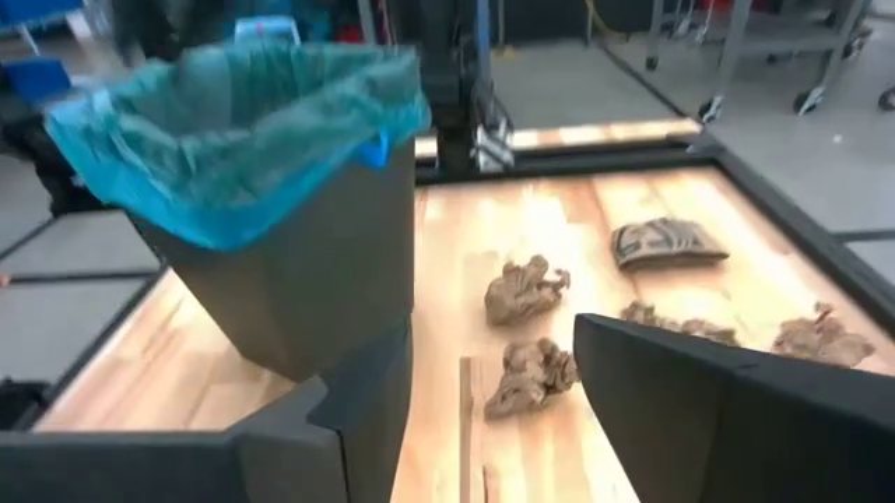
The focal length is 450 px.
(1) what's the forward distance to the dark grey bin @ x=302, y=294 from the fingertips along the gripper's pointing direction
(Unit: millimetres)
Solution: About 188 millimetres.
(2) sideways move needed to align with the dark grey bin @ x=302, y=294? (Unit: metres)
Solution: Left: 0.113 metres.
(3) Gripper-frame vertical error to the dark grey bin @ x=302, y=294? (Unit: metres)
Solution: Down: 0.079 metres.
